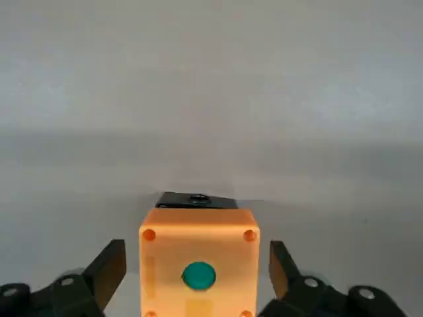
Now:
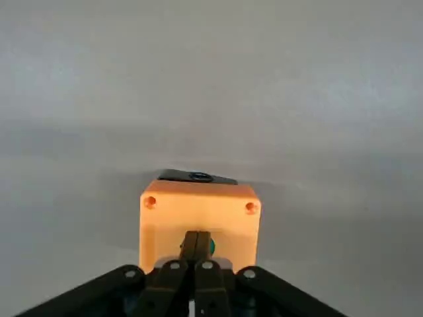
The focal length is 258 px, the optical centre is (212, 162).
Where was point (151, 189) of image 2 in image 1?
[150, 220]
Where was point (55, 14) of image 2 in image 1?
[48, 46]
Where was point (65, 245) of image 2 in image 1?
[67, 272]
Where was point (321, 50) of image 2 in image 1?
[312, 68]
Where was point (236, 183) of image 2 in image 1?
[236, 205]
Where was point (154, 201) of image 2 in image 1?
[153, 234]
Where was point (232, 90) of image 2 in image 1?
[226, 111]
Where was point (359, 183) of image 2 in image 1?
[356, 196]
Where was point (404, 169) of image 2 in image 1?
[400, 180]
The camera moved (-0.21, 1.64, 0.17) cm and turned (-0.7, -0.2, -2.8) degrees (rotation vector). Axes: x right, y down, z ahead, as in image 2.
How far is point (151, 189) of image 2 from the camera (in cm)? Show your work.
Same point in image 1: (150, 220)
Lens distortion: small
Without the rotation = (150, 220) rotated by (0.7, 0.2, 2.8) degrees = (148, 214)
Shift in y = 214 − 189 = 25 px
Pixels from centre = 214 − 162 = 52 px
Depth = (focal length × move down − pixels from centre × move ahead) ÷ shift = (258 × 1.64 − 52 × 0.17) ÷ 25 = (423.12 − 8.84) ÷ 25 = 414.28 ÷ 25 = 16.6 cm
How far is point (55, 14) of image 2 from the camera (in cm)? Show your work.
Same point in image 1: (48, 46)
Lens distortion: small
Without the rotation = (48, 46) rotated by (0.7, 0.2, 2.8) degrees = (54, 35)
Shift in y = 35 − 14 = 21 px
Pixels from centre = 35 − 162 = -127 px
Depth = (focal length × move down − pixels from centre × move ahead) ÷ shift = (258 × 1.64 − (-127) × 0.17) ÷ 21 = (423.12 − (-21.59)) ÷ 21 = 444.71 ÷ 21 = 21.2 cm
